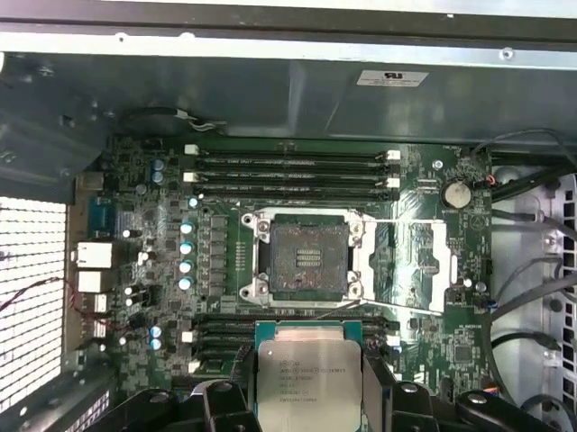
### From the viewpoint of someone looking back toward the camera, is the motherboard at [418, 179] on their right or left?
A) right
B) left
B

### Does hugging the left side of the frame give less or more clearance from the motherboard at [418, 179] than hugging the right side?
A) less
B) more
B

### If you index the photo as a matrix with rows counted from the top, does the cpu at [309, 374] sit in an earlier row than the open socket at [309, 257]?
A) no
B) yes
A

### If a depth image from this camera shows near things brighter, would the cpu at [309, 374] appear brighter than the open socket at [309, 257]?
A) no
B) yes
B

### Were the two exactly the same model, which would appear bigger in this gripper's view, the open socket at [309, 257] or the cpu at [309, 374]?
A) the cpu
B) the open socket
A

### If rows were numbered upward starting from the bottom edge, which of the open socket at [309, 257] or the cpu at [309, 374] would be in a higher-numbered row?
A) the open socket
B) the cpu
A

